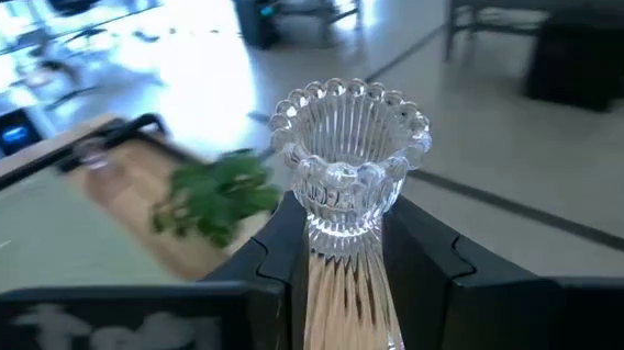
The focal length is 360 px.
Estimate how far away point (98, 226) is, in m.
0.553
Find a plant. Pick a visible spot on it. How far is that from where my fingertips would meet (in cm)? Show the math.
Where the fingertips would meet: pixel (351, 213), depth ≈ 10.9 cm
Plant: pixel (220, 192), depth ≈ 40.7 cm
Ahead = object depth - fingertip depth = 40.7 - 10.9 = 29.8 cm
Right of the fingertips ≈ -12.0 cm
Down from the fingertips ≈ 2.7 cm
Total distance = √(ahead² + right² + down²) = √(29.8² + (-12.0)² + 2.7²) = 32.2 cm
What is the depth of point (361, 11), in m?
3.729
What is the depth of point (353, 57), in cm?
312.8
